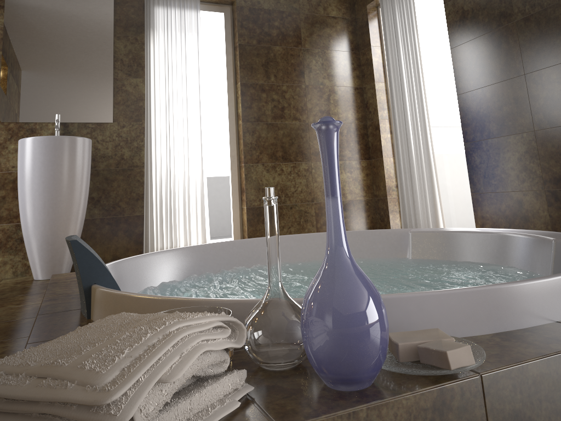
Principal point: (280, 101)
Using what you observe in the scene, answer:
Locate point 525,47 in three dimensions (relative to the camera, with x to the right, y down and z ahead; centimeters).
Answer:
(154, -34, 297)

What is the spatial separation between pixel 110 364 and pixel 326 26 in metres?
4.28

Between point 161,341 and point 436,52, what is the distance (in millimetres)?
4298

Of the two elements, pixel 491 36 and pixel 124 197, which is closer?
pixel 491 36

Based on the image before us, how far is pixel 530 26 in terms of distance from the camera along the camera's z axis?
294 cm

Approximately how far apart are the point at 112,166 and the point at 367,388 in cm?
322

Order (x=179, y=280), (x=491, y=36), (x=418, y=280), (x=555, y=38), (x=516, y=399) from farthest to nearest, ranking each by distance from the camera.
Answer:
(x=491, y=36) → (x=555, y=38) → (x=179, y=280) → (x=418, y=280) → (x=516, y=399)

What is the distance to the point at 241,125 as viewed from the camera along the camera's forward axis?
409 cm

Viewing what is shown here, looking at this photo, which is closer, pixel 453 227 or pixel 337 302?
pixel 337 302

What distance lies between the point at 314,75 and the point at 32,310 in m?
3.01

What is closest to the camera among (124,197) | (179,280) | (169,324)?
(169,324)

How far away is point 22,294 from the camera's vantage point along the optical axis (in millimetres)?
2494

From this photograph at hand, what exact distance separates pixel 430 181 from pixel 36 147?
110 inches

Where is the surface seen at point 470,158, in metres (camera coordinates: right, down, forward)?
(1.35, 0.40, 3.36)

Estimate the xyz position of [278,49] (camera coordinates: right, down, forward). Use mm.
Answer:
(-18, -479, 4369)

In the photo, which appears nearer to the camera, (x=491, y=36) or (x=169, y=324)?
(x=169, y=324)

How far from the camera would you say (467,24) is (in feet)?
11.2

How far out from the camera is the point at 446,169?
4.27 meters

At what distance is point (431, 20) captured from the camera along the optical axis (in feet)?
14.9

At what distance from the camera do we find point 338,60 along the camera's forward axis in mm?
4604

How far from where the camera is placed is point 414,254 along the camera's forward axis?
2323 millimetres

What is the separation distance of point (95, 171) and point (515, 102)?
2977 millimetres

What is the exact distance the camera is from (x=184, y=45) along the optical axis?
13.1ft
